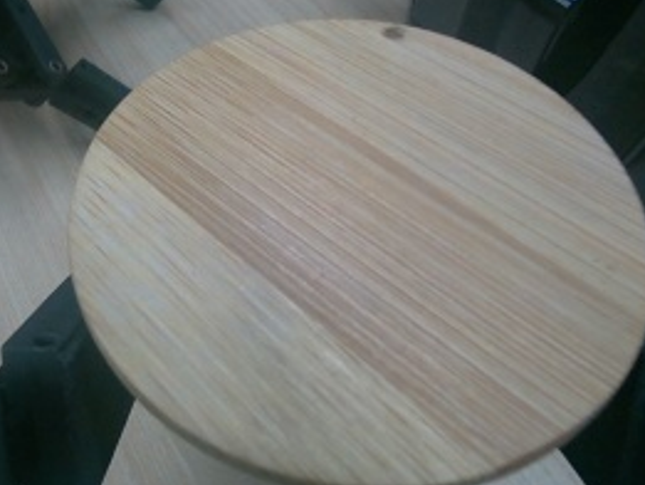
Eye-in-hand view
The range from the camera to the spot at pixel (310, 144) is 7 centimetres.
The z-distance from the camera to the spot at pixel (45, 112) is 24 centimetres.
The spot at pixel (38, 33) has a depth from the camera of 18 centimetres.
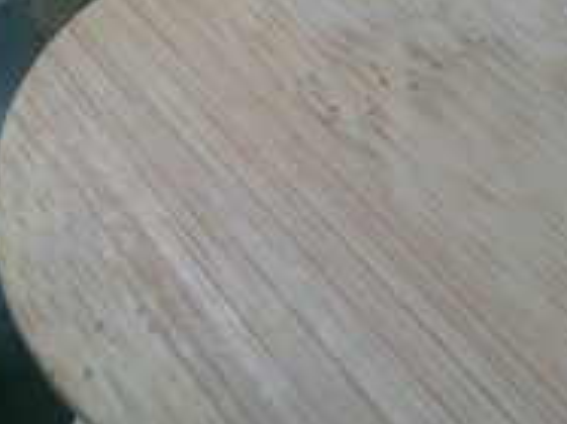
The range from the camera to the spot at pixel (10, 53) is 28 centimetres.
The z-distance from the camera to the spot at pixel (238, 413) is 5 centimetres.
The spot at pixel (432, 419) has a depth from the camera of 5 centimetres.
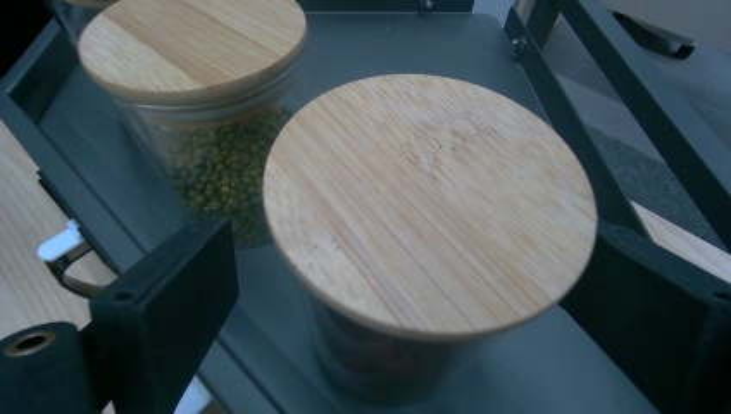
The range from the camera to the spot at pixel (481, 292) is 6 centimetres.
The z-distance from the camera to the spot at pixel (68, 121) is 20 centimetres.
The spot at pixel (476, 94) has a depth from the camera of 9 centimetres.
